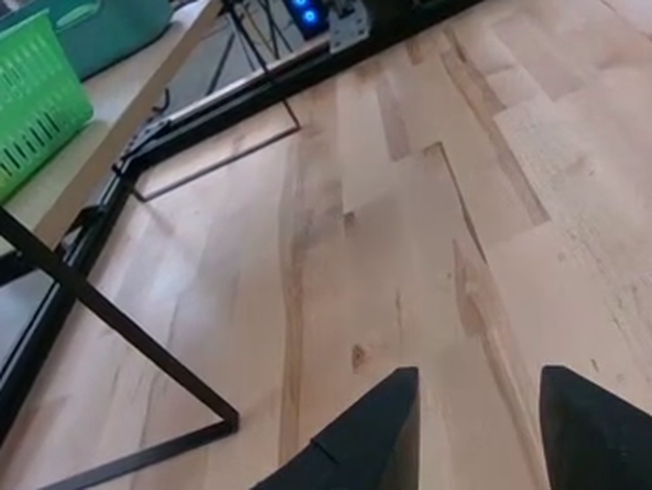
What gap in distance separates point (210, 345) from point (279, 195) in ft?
0.575

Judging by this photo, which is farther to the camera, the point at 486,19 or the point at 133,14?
the point at 486,19

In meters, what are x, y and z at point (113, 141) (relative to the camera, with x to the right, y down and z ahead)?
(-0.111, -0.054, 0.347)

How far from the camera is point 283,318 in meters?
0.397

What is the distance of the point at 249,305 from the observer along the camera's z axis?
0.429 meters

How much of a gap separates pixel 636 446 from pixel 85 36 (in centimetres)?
52.5

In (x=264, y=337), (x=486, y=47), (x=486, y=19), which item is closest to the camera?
(x=264, y=337)

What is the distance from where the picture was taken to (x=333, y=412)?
30.8 cm

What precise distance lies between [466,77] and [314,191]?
0.576 feet

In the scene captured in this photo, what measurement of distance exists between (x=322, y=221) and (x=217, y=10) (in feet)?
0.767

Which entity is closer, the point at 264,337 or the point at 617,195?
the point at 617,195

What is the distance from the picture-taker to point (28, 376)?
0.504 metres

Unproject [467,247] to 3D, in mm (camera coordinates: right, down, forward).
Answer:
(85, 2, 353)

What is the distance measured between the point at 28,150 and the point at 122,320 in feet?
0.344

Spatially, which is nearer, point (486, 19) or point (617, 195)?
point (617, 195)

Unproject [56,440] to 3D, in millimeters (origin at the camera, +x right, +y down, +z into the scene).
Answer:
(-174, 129, 423)

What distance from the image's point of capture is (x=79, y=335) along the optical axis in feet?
1.738

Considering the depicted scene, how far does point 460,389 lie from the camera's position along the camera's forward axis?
27.4cm

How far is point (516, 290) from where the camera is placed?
30.5 centimetres

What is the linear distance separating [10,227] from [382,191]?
0.853 ft

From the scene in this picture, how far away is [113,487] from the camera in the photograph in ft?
1.162

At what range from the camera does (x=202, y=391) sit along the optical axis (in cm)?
32.2

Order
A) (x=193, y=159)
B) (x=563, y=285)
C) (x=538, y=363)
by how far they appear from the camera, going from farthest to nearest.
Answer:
(x=193, y=159)
(x=563, y=285)
(x=538, y=363)
